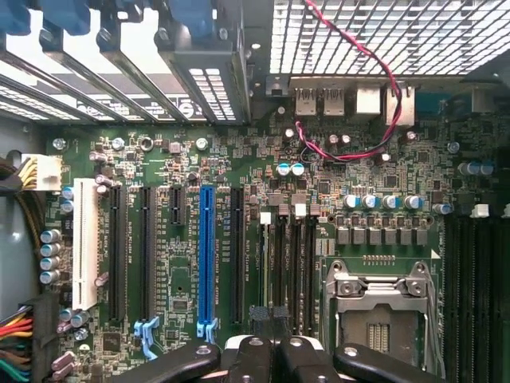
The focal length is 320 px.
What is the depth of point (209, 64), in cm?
11.5
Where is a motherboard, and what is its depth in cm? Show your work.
Pixel: (199, 230)
Edge pixels: (60, 248), (446, 238)
Size in pixels = sqrt((446 - 60)**2 + (248 - 238)**2) = 386 px
Physical size ~ 26.6 cm
Depth = focal length * physical size / size in pixels = 320 * 26.6 / 386 = 22.1 cm
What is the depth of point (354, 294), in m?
0.209
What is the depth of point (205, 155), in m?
0.216
